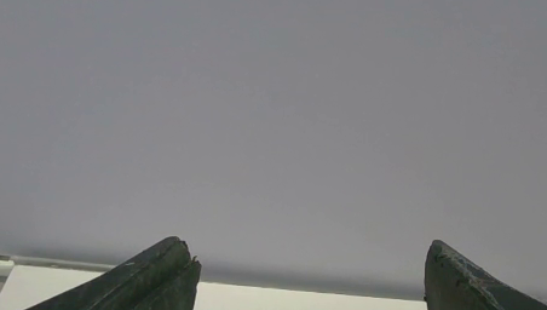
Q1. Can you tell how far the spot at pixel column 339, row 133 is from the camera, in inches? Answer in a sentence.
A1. The camera is separated from the spot at pixel column 339, row 133 by 19.5 in.

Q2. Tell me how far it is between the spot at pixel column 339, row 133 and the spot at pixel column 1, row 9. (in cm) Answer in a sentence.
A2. The straight-line distance between the spot at pixel column 339, row 133 and the spot at pixel column 1, row 9 is 29.7 cm.

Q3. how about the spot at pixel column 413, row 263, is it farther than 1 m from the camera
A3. No.

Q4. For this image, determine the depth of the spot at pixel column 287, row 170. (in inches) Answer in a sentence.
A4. Measured from the camera, the spot at pixel column 287, row 170 is 20.6 in away.

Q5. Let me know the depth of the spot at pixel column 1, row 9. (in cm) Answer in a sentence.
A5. The distance between the lens and the spot at pixel column 1, row 9 is 44.5 cm.

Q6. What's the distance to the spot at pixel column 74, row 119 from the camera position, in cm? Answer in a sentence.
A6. The spot at pixel column 74, row 119 lies at roughly 50.3 cm from the camera.

